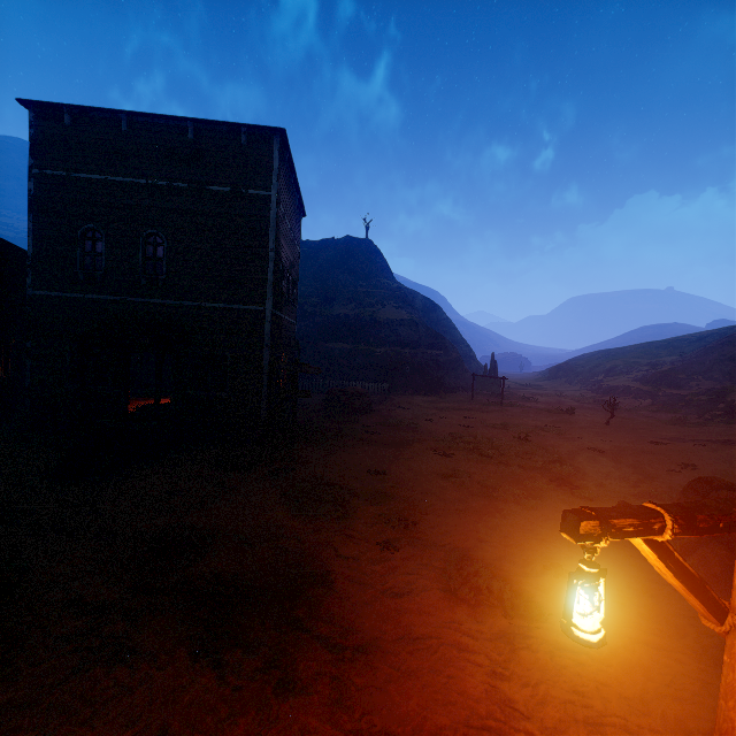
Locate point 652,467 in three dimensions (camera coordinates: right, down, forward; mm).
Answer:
(10925, 3818, 14125)

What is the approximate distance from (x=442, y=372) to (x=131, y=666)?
31.8 meters

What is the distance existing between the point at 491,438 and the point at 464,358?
3752cm

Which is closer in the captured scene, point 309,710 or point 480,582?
point 309,710

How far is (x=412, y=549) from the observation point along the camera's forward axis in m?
7.32

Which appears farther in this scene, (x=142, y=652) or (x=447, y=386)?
(x=447, y=386)

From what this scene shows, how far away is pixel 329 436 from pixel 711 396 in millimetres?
31286

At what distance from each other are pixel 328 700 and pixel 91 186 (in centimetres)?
1562

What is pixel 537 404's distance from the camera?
3092 cm

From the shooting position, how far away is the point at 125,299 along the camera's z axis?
1270cm

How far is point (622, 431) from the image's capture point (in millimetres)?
20719

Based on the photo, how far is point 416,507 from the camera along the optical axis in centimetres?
927

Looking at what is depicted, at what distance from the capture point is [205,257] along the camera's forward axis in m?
12.8

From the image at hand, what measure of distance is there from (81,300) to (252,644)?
1283cm

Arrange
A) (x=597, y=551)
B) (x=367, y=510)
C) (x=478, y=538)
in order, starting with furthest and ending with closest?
(x=367, y=510) > (x=478, y=538) > (x=597, y=551)

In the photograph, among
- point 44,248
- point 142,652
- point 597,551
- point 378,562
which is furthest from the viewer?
point 44,248

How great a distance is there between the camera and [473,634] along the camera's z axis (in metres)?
5.21

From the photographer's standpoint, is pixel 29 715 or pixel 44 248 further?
pixel 44 248

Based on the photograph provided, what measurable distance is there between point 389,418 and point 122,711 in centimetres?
1691

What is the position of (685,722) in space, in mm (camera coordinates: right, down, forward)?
(3547, 3958, 4105)

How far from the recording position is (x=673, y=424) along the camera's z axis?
24.2 m

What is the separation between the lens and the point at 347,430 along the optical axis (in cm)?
1617

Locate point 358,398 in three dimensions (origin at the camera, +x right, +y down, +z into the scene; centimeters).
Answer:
(-57, 178, 2152)
